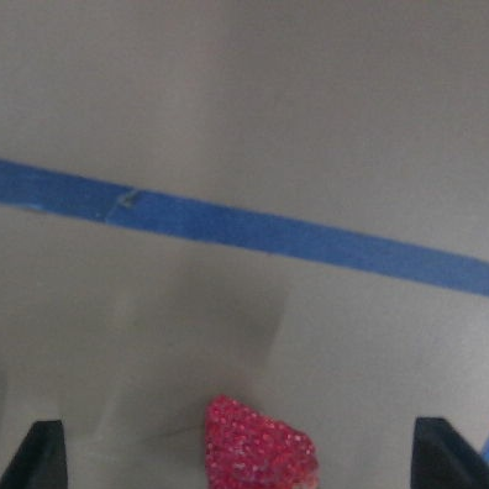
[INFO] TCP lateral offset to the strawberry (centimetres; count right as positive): 0.5
